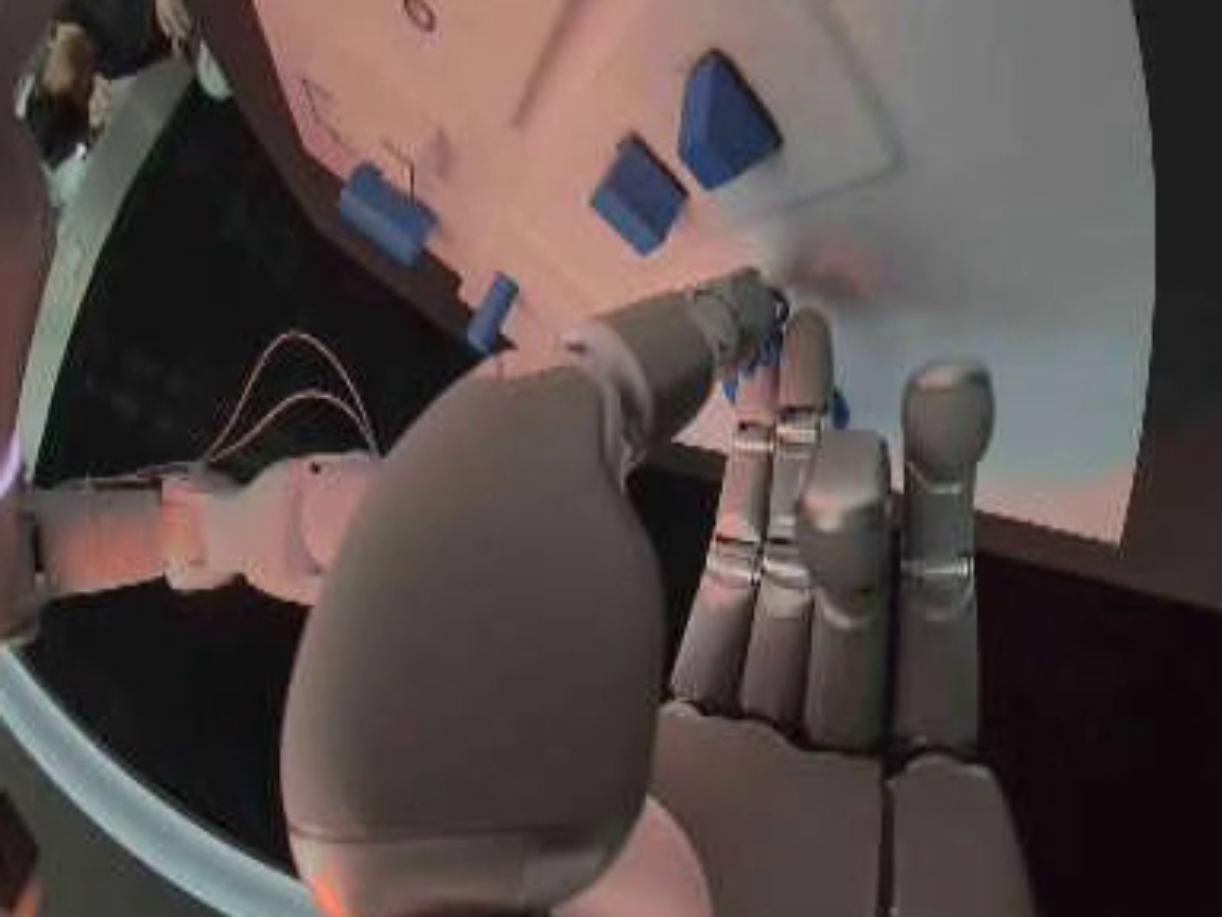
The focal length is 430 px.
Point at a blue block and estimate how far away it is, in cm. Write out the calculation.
Location: (723, 128)
Endpoints: (688, 86), (749, 168)
Apparent size = sqrt((749 - 688)^2 + (168 - 86)^2) = 102 px
Actual size: about 1.8 cm
Distance from the camera = focal length * actual size / apparent size = 430 * 1.8 / 102 = 7.6 cm
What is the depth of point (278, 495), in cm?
29.5
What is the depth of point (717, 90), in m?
0.07
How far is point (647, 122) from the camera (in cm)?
9.9
